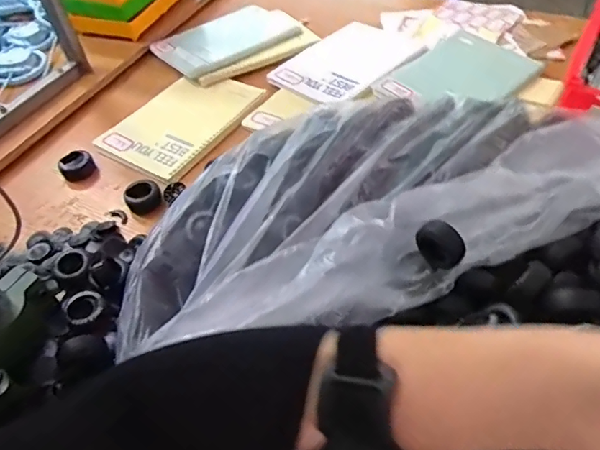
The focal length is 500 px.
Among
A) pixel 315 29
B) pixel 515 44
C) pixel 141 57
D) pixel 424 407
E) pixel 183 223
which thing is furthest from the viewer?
pixel 315 29

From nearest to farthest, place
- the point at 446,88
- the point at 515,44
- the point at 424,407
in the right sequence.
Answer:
1. the point at 424,407
2. the point at 446,88
3. the point at 515,44

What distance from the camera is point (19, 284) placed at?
0.547m

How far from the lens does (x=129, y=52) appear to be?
38.49 inches

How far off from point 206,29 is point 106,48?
199 mm

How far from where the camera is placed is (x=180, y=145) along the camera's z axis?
74.5cm

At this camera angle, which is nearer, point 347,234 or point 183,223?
point 347,234

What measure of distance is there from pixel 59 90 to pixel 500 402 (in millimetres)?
872

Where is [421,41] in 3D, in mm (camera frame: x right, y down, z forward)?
(209, -315, 859)

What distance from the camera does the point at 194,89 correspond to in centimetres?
85.0

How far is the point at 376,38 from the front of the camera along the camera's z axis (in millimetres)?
882

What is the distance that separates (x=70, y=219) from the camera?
26.88 inches

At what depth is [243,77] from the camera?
34.13 inches

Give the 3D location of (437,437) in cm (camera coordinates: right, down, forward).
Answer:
(5.7, 8.8, 20.8)

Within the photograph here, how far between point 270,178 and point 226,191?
51 mm

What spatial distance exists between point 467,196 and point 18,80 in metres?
0.832

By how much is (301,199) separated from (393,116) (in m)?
0.188

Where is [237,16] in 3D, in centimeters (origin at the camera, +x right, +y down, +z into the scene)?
(-12.6, -41.8, 100.1)

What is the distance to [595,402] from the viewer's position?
0.187 metres

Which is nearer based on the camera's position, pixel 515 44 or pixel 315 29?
pixel 515 44

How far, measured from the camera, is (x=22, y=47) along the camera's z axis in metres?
0.990

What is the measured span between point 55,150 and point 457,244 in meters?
0.628

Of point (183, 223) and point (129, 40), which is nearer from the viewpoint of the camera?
point (183, 223)
